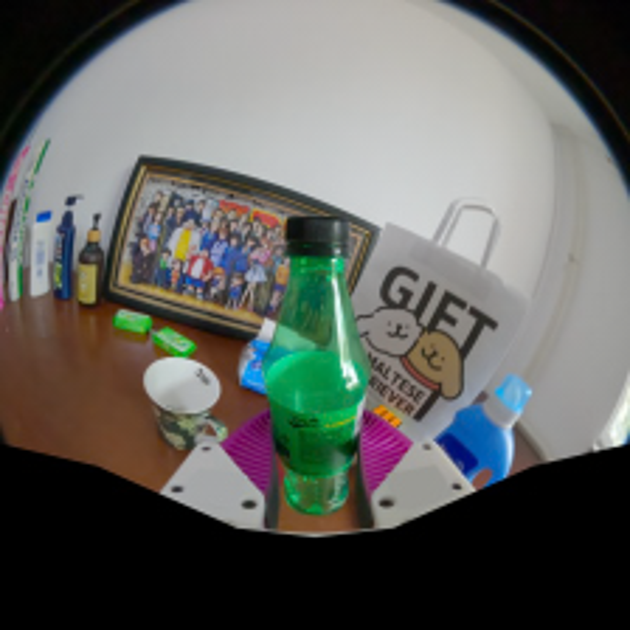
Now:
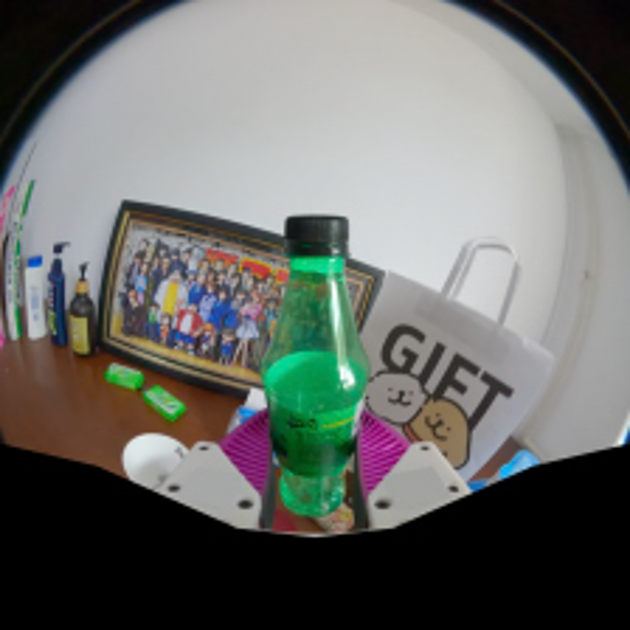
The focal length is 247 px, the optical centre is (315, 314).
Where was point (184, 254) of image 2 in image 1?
[198, 204]
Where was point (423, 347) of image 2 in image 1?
[417, 285]
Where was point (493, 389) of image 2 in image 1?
[480, 322]
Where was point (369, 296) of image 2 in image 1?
[366, 248]
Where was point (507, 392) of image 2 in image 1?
[492, 325]
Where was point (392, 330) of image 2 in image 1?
[389, 271]
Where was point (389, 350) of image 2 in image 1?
[387, 289]
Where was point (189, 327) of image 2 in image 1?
[200, 271]
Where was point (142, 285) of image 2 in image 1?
[154, 233]
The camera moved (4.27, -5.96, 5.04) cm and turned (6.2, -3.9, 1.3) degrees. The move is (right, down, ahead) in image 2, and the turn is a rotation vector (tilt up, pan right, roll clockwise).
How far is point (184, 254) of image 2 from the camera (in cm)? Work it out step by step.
Same point in image 1: (198, 204)
Lens distortion: too large to triangulate
Depth by eye ≈ 44.6 cm
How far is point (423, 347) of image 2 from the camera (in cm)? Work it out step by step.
Same point in image 1: (417, 285)
Lens distortion: too large to triangulate
Depth by eye ≈ 33.9 cm
